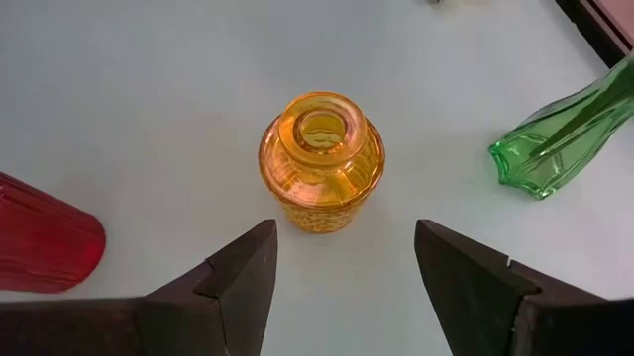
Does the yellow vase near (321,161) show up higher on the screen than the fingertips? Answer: Yes.
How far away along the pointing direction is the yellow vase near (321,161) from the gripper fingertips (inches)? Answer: The yellow vase near (321,161) is 2.1in ahead.
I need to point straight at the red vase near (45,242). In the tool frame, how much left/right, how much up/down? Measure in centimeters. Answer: The gripper should go 17.3cm left and 4.5cm down.
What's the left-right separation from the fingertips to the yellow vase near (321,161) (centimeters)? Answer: That's 1.1cm left.
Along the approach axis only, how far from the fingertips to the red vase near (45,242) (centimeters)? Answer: The red vase near (45,242): 6.4cm.
